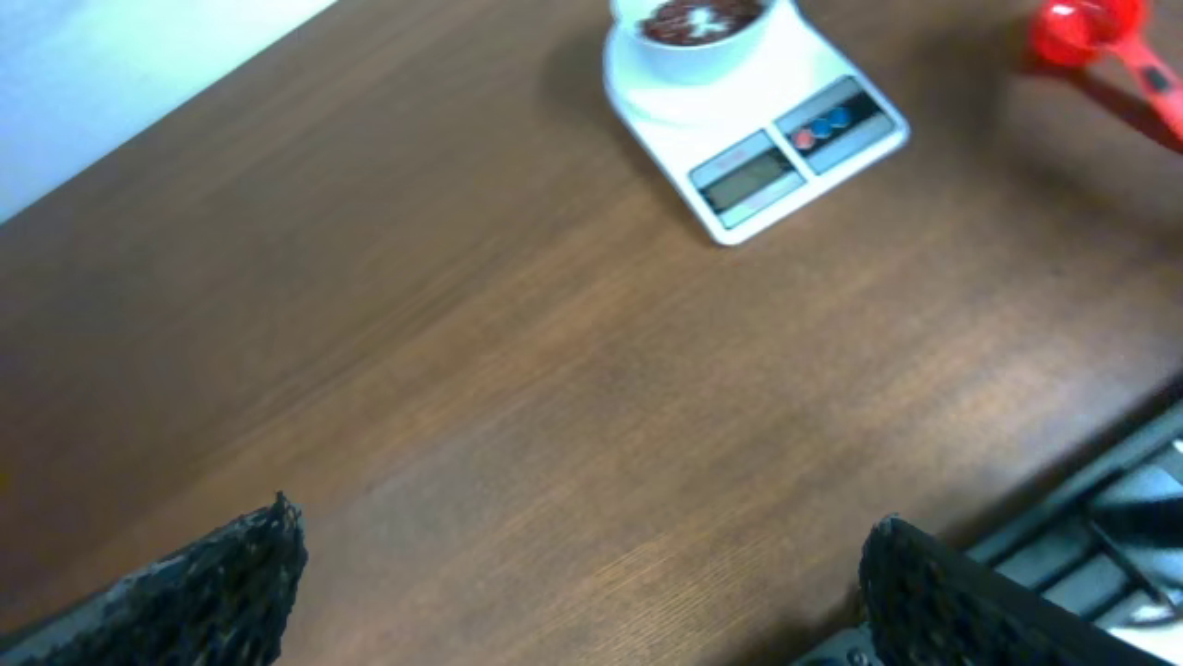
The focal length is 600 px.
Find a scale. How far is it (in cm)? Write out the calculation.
Position in the image: (762, 135)
Edges: (655, 160), (817, 34)
Span in pixels = √((817 − 655)² + (160 − 34)²) = 205 px
Real span ≈ 15.6 cm
Depth = focal length × real span ÷ span in pixels = 600 × 15.6 ÷ 205 = 45.7 cm
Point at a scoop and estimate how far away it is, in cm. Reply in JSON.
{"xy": [1082, 28], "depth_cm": 40.9}
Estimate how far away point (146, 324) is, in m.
0.53
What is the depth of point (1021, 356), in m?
0.36
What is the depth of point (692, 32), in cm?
44.8
